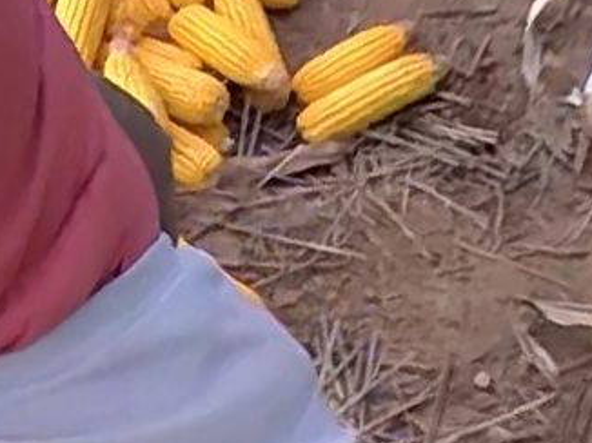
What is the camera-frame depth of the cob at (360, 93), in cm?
116.6
